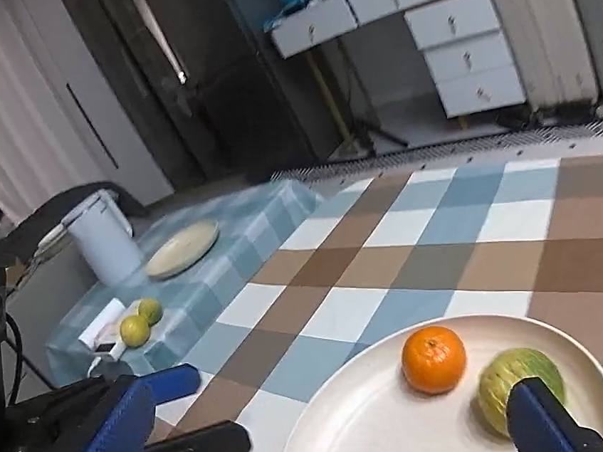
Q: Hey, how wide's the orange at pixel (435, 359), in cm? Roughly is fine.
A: 4
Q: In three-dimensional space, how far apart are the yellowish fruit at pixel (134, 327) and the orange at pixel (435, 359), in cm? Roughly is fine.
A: 62
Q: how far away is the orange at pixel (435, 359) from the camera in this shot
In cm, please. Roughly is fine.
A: 26
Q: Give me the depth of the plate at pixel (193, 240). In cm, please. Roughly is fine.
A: 98
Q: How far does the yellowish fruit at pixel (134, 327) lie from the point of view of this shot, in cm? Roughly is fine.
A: 72
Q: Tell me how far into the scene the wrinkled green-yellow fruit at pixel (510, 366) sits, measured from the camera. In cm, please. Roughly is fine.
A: 21
